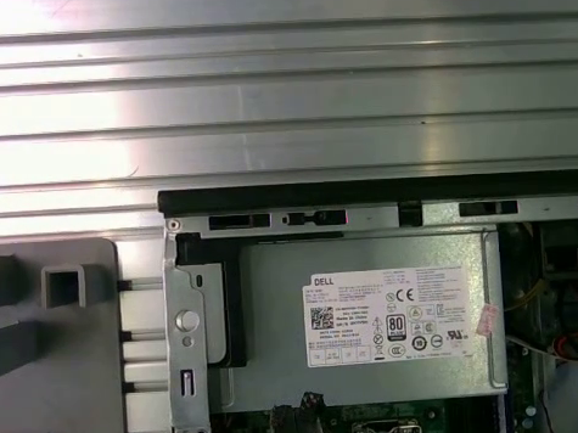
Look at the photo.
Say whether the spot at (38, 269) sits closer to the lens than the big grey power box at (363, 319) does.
No.
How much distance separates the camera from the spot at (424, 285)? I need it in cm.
Approximately 22.4 centimeters.
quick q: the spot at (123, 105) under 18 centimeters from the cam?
No.
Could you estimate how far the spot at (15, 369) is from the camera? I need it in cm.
Around 32.2 centimeters.
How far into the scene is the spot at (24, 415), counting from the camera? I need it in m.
Depth: 0.347 meters.
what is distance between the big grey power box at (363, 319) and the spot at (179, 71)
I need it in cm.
roughly 25.8 centimeters
